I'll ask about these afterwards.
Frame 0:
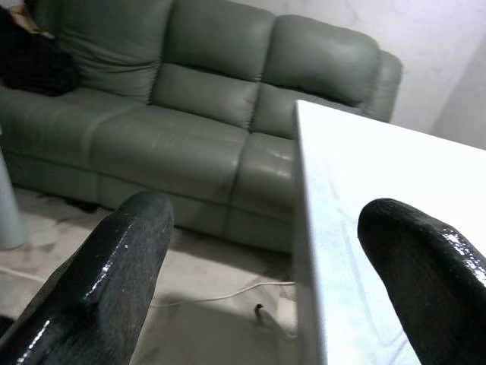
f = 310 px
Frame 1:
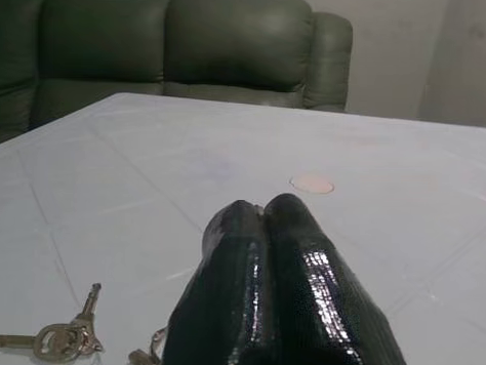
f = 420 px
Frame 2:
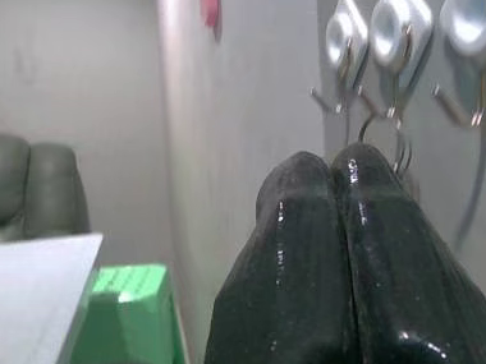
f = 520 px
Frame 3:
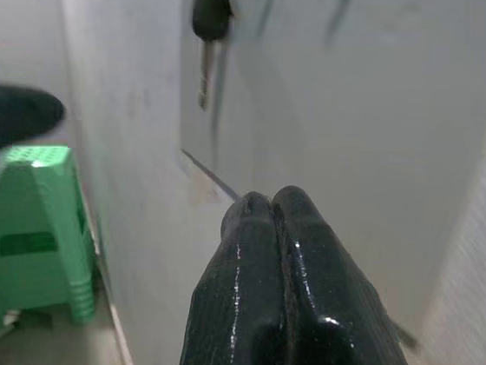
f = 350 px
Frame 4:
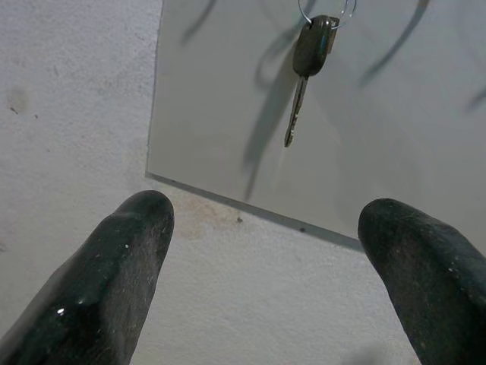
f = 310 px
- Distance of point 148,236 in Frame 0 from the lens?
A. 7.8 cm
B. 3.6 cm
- A
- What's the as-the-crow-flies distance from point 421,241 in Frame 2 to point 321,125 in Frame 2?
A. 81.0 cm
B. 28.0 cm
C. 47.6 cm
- B
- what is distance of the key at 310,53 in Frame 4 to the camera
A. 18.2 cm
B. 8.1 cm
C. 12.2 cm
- A
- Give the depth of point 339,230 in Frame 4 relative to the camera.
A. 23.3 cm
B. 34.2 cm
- A
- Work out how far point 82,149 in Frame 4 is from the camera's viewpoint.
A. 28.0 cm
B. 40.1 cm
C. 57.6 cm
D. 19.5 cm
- A
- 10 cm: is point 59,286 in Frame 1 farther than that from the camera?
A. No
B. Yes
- B
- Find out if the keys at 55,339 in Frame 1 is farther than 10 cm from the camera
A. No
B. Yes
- B
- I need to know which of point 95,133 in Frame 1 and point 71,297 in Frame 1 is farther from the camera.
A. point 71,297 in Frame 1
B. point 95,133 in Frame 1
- B
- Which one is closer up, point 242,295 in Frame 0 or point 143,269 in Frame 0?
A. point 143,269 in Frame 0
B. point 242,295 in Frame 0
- A
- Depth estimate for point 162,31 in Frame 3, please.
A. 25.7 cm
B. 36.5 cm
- B
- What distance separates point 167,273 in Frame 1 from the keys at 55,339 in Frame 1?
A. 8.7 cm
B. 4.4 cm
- A
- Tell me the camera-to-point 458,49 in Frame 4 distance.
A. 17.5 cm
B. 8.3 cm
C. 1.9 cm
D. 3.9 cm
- A
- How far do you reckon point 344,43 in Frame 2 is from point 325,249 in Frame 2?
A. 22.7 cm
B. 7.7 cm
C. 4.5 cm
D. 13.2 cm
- A
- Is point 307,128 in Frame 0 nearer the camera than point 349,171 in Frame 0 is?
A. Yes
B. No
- B
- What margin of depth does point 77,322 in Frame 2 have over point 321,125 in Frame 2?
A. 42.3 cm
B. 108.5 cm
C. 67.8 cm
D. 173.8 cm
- A
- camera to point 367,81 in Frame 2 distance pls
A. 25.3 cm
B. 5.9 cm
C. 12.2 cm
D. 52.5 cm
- A
